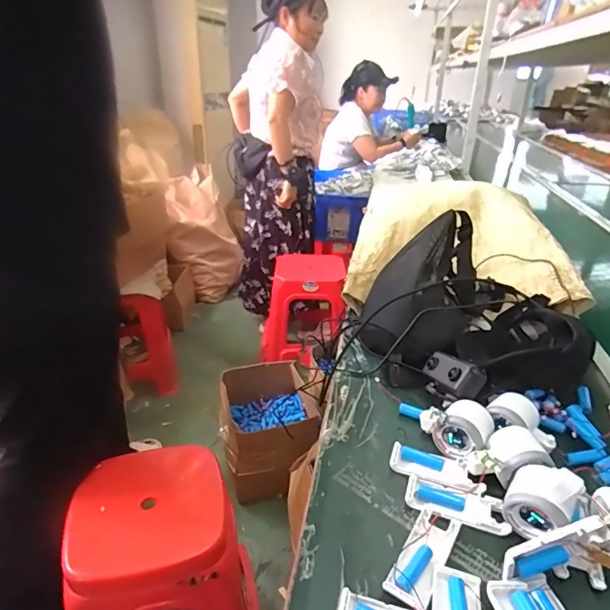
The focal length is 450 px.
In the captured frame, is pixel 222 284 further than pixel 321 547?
Yes

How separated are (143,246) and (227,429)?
26.59 inches

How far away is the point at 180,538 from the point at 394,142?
7.240 ft

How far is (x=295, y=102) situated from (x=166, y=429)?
1243 millimetres

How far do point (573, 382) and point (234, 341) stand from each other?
176.5 cm

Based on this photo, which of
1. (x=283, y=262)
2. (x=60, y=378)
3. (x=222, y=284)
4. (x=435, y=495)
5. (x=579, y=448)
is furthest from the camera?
(x=222, y=284)

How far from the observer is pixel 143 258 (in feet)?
5.01

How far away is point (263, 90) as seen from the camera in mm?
1733

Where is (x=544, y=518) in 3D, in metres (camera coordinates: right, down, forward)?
(0.229, 0.204, 0.421)

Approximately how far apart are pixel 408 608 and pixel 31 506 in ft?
2.92

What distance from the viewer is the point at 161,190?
5.171 feet

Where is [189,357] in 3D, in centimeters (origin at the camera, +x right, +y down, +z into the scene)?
(-57.3, 26.3, 221.2)

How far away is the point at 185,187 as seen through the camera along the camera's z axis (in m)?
2.38

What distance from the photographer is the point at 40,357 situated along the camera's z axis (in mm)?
757

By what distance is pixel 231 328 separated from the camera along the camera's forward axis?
2268mm

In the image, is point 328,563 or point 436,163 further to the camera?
point 436,163

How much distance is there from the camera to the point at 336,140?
2330 millimetres

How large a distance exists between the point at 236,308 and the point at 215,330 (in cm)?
15.6

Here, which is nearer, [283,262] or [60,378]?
[60,378]

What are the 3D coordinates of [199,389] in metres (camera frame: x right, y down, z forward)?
(-0.404, 0.323, 1.699)

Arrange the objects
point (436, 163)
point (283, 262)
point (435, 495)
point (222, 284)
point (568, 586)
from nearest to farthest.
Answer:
point (568, 586) < point (435, 495) < point (283, 262) < point (436, 163) < point (222, 284)

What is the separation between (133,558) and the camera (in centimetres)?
70.9

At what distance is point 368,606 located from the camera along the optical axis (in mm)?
370
